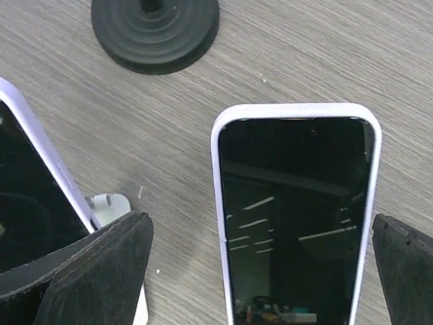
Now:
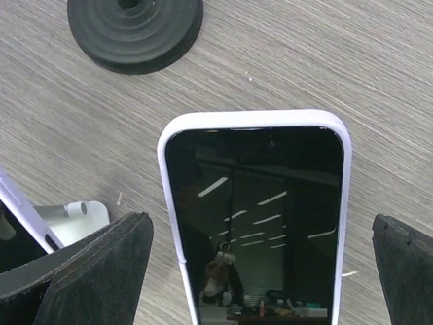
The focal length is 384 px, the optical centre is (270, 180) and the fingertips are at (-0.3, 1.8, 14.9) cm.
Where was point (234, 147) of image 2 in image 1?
[279, 136]
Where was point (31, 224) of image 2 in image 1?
[81, 207]
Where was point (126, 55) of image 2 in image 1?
[147, 56]
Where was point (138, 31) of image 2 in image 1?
[159, 34]
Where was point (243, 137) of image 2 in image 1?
[288, 127]
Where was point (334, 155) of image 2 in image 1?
[366, 144]
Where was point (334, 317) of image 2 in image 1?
[356, 294]
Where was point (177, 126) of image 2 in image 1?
[231, 116]
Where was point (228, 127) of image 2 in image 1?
[277, 117]
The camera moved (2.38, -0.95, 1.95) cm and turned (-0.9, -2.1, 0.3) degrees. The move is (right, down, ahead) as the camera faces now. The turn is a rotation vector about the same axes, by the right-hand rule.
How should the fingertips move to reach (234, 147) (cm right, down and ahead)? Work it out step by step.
Same point in image 1: (279, 136)
Lens distortion: small
Corrected for the turn = (279, 136) rotated by (0.9, 2.1, -0.3) degrees = (293, 130)
Disparity in x = 293 − 234 = 59 px
Pixels from centre = 293 − 270 = 23 px
Depth = (focal length × move right − pixels from centre × move ahead) / disparity = (384 × 2.38 − 23 × 1.95) / 59 = (913.92 − 44.85) / 59 = 869.07 / 59 = 14.7 cm
Right of the camera = (x − centre x) × depth / focal length = (234 − 270) × 14.7 / 384 = -1.4 cm
Down from the camera = (y − centre y) × depth / focal length = (147 − 180) × 14.7 / 384 = -1.3 cm
Offset = (right, down, depth) − fingertips = (-1.4, -1.3, 14.7) − (-0.3, 1.8, 14.9) = (-1.1, -3.1, -0.2) cm
If I closed now, would that point be between the fingertips? no
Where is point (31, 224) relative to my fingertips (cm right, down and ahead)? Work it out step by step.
Same point in image 1: (81, 207)
Lens distortion: small
Corrected for the turn = (81, 207) rotated by (0.9, 2.1, -0.3) degrees = (98, 201)
Disparity in x = 98 − 31 = 67 px
Pixels from centre = 98 − 270 = -172 px
Depth = (focal length × move right − pixels from centre × move ahead) / disparity = (384 × 2.38 − (-172) × 1.95) / 67 = (913.92 − (-335.4)) / 67 = 1249.32 / 67 = 18.6 cm
Right of the camera ≈ -11.7 cm
Down from the camera ≈ 2.2 cm
Offset = (right, down, depth) − fingertips = (-11.7, 2.2, 18.6) − (-0.3, 1.8, 14.9) = (-11.4, 0.4, 3.7) cm
If I closed now, would that point be between the fingertips? no
